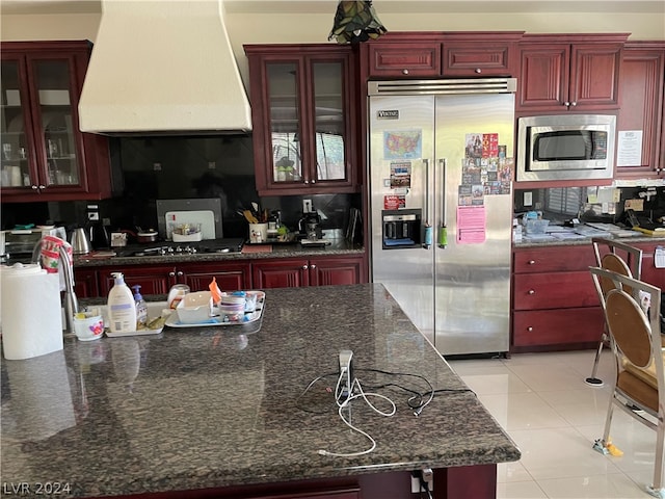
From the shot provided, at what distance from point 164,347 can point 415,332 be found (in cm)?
86

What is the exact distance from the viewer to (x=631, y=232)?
3953 millimetres

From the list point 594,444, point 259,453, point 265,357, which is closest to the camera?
point 259,453

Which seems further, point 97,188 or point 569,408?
point 97,188

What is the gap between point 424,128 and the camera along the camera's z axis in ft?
11.5

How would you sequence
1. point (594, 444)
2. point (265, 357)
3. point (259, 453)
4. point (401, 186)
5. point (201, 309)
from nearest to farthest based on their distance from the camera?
point (259, 453), point (265, 357), point (201, 309), point (594, 444), point (401, 186)

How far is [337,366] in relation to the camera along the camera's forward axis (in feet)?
5.06

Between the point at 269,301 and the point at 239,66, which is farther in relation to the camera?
the point at 239,66

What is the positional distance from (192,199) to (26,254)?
1205 millimetres

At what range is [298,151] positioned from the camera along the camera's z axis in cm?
374

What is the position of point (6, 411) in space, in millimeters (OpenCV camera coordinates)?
(-829, 411, 1324)

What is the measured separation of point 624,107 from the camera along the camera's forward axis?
3949 mm

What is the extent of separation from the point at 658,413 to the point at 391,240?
74.4 inches

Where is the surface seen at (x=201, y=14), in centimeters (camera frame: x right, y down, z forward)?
(-58, -104, 230)

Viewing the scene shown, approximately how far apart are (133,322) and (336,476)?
1.09 meters

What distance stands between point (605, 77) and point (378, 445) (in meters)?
3.65

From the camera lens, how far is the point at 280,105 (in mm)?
3711

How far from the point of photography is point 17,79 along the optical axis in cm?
356

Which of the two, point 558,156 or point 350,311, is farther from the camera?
point 558,156

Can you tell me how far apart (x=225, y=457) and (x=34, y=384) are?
744 mm

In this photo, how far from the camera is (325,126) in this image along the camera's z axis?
12.3 ft

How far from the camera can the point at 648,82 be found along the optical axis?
155 inches

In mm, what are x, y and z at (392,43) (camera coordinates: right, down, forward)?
(395, -1365, 3443)
